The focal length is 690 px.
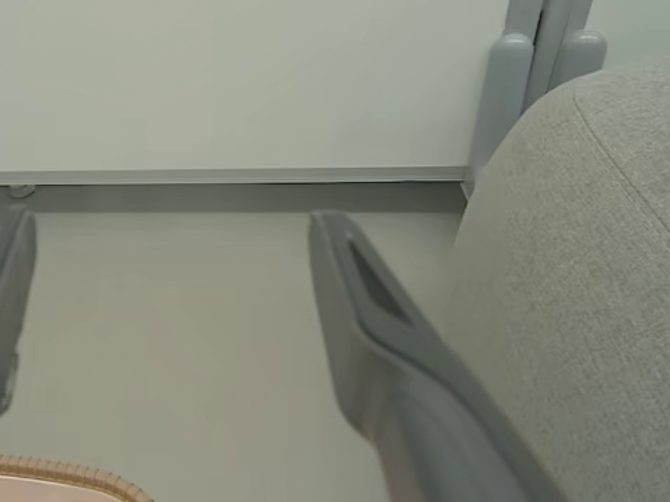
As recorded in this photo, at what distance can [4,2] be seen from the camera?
62.6cm

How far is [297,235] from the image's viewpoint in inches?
32.58

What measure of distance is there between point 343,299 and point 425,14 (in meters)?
0.651

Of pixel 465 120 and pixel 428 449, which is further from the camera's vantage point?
pixel 465 120

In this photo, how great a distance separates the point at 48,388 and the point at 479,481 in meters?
0.644

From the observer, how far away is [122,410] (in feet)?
2.073

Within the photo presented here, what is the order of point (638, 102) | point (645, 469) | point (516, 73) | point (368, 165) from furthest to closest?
point (368, 165) → point (516, 73) → point (638, 102) → point (645, 469)

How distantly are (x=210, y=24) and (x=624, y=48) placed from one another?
15.97 inches

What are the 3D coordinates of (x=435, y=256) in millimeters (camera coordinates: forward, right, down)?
(816, 106, 4)

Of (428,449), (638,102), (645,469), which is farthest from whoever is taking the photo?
(638,102)

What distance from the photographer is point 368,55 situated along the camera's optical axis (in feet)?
2.356

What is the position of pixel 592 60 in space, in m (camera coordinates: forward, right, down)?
(0.739, 0.246, -0.189)

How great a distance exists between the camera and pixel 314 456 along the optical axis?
0.621m

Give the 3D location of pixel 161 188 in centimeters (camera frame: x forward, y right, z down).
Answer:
(88.4, -22.2, -8.1)

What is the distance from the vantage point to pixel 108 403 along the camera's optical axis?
0.637 meters

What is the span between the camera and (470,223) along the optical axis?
53.6 cm

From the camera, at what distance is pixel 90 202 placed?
85.1cm

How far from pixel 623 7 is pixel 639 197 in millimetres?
414

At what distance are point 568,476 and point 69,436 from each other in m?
0.420

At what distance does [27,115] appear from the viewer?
2.342 feet

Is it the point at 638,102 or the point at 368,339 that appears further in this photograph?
the point at 638,102

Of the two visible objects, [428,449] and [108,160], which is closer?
[428,449]

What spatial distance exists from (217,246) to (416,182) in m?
0.238
